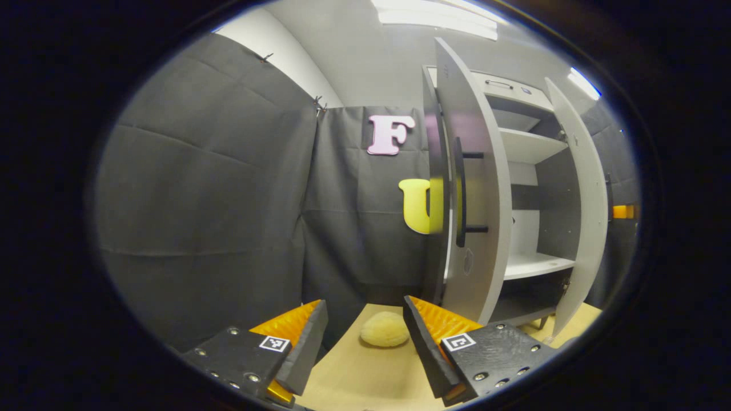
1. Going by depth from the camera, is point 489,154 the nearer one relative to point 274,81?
Yes
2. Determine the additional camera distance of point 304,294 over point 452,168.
504mm
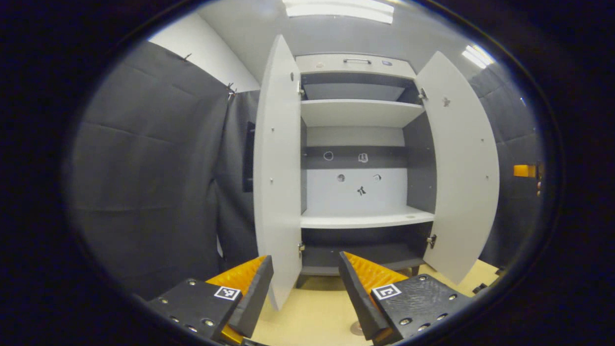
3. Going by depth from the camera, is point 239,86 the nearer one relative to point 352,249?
No
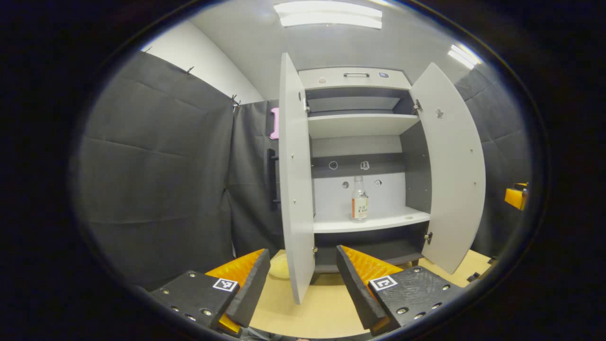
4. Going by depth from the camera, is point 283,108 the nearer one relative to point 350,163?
Yes
